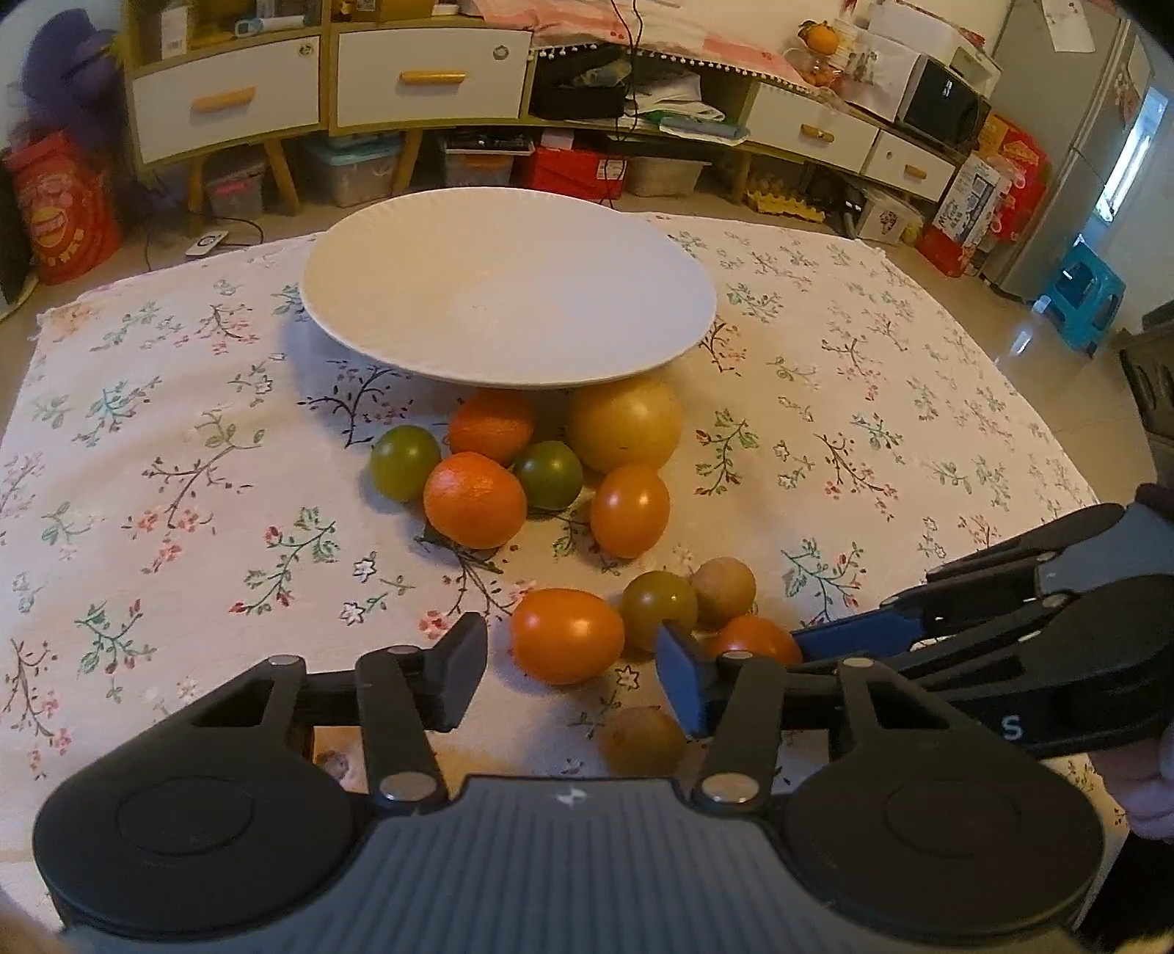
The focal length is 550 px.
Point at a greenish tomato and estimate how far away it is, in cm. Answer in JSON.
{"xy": [405, 455], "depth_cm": 19.7}
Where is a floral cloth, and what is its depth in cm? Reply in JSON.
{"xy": [193, 521], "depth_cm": 18.3}
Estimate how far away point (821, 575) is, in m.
0.22
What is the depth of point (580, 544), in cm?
21.6
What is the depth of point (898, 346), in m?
0.37
